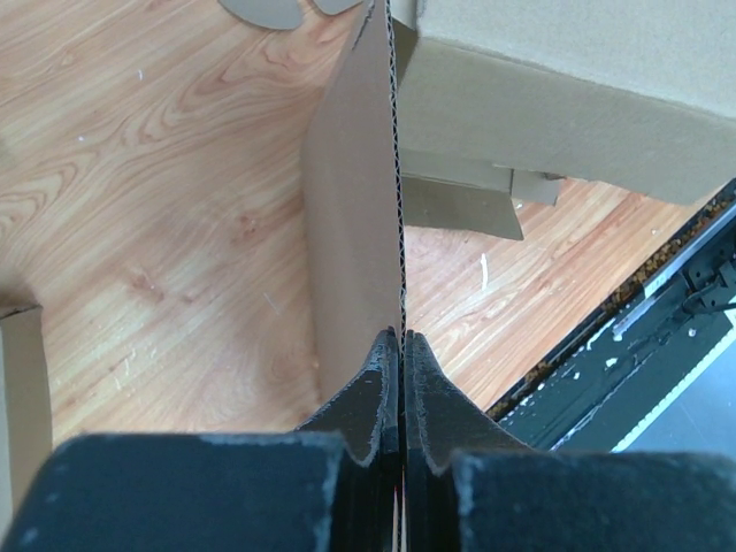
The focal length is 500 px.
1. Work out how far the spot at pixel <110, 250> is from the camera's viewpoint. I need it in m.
0.393 metres.
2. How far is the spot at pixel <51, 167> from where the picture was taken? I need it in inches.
15.0 inches.
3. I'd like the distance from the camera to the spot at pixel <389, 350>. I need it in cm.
12.2 centimetres.
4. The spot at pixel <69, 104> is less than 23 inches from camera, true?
Yes.
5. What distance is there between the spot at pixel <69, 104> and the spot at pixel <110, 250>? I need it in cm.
10.9 centimetres.
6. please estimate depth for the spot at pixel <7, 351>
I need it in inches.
13.2 inches.
